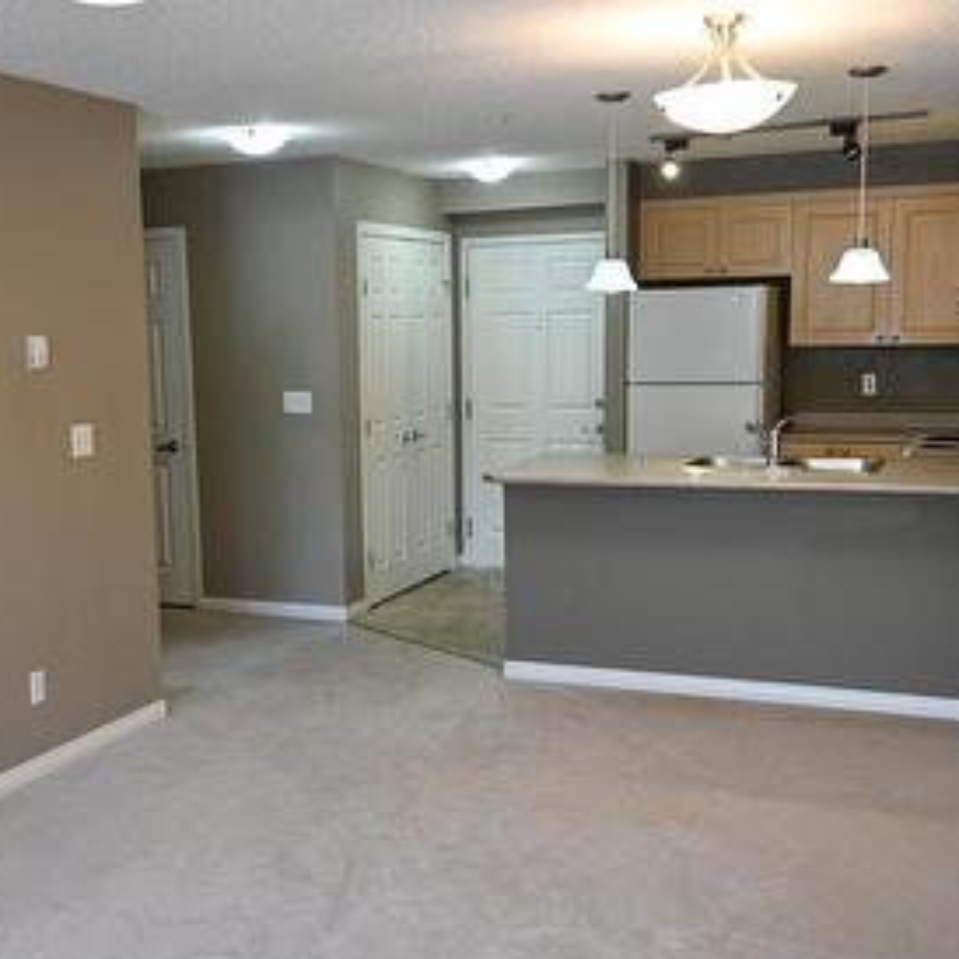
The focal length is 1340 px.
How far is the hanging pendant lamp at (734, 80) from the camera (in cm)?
324.1
